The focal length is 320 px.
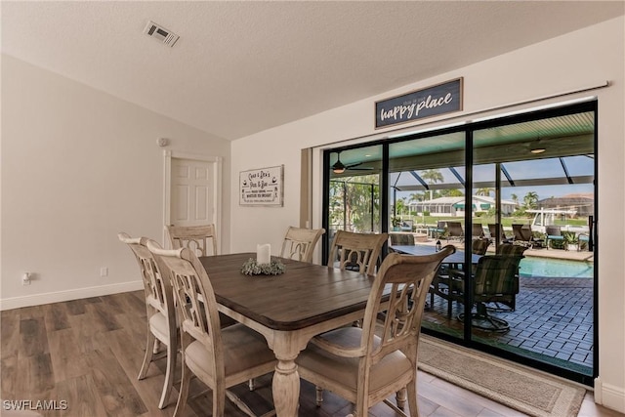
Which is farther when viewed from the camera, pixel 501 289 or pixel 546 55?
pixel 501 289

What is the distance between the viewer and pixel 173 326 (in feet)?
6.08

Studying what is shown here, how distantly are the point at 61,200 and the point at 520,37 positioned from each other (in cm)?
511

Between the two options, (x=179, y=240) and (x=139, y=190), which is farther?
(x=139, y=190)

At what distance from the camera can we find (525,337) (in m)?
2.57

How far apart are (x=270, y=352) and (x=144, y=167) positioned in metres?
3.99

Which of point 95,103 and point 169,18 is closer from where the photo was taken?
point 169,18

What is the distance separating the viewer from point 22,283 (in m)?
3.80

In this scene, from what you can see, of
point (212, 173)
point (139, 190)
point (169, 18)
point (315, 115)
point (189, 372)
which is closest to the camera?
point (189, 372)

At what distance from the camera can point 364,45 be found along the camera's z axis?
2488 mm

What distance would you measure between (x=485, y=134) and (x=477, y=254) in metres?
1.03

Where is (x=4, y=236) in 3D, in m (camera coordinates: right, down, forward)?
(-3.61, 0.33, 3.70)

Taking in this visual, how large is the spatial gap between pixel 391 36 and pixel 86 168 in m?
4.11

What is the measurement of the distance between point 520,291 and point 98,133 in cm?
525

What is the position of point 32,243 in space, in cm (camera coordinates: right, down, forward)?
(-342, 43, 386)

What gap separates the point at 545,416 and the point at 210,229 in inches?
112

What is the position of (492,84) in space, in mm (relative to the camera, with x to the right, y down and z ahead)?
(1371, -944, 2404)

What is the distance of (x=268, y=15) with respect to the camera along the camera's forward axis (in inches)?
93.6

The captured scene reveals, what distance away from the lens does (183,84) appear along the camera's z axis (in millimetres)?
3742

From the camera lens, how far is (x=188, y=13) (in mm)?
2504

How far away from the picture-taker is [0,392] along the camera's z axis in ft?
6.78

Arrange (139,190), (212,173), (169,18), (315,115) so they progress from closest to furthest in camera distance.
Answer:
(169,18) < (315,115) < (139,190) < (212,173)

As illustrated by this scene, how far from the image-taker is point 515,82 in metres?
2.29
